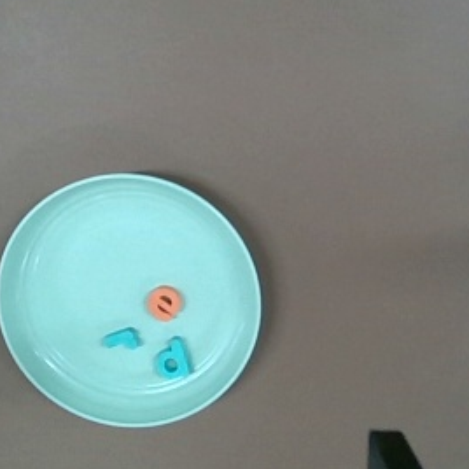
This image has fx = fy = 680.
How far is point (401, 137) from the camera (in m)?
0.49
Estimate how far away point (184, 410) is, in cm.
52.2
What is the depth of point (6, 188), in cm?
51.7
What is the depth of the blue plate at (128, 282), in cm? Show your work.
Physical size ~ 19.9 cm
Edge pixels: (128, 174), (128, 426)
Size in pixels = 426 - 174 = 252 px
Depth = focal length * physical size / size in pixels = 680 * 19.9 / 252 = 53.7 cm
